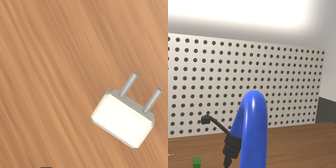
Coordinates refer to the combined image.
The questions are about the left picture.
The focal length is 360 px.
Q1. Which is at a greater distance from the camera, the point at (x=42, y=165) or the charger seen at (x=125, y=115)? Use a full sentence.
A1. In this photo, of the point at (x=42, y=165) and the charger seen at (x=125, y=115), the more distant one is the point at (x=42, y=165).

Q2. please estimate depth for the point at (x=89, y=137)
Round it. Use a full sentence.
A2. The point at (x=89, y=137) sits 10 inches from the camera.

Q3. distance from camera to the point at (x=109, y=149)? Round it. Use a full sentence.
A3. Along the camera's viewing axis, the point at (x=109, y=149) is 10 inches out.

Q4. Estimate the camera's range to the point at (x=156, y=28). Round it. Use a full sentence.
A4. The camera is separated from the point at (x=156, y=28) by 9 inches.

